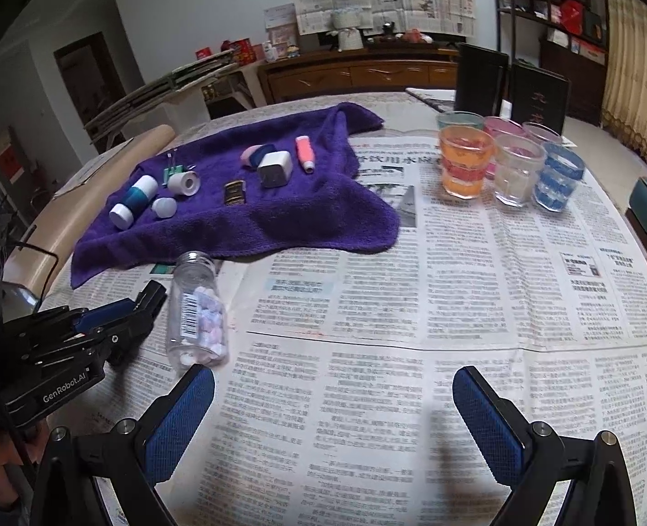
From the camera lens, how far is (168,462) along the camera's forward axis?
60 mm

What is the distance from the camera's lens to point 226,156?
1.164ft

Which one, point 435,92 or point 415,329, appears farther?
point 435,92

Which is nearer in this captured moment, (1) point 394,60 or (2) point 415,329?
(2) point 415,329

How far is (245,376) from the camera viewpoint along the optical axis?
0.147 meters

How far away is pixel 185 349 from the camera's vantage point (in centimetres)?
13.3

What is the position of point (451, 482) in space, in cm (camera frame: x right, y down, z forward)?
(5.9, 10.0, 8.9)

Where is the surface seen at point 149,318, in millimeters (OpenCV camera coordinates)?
(-133, 39, 181)

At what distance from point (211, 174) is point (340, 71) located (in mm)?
1823

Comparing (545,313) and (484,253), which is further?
(484,253)

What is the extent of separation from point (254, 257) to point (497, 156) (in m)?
0.210

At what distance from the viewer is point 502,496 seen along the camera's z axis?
76mm

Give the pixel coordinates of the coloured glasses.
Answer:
(506, 167)

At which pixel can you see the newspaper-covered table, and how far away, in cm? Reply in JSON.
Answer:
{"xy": [420, 304], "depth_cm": 15.8}

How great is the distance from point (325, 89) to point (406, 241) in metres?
2.002

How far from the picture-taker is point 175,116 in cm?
122.2

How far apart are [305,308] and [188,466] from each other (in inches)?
4.80

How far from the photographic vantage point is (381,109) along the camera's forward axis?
393 millimetres

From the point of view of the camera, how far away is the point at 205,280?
167 millimetres
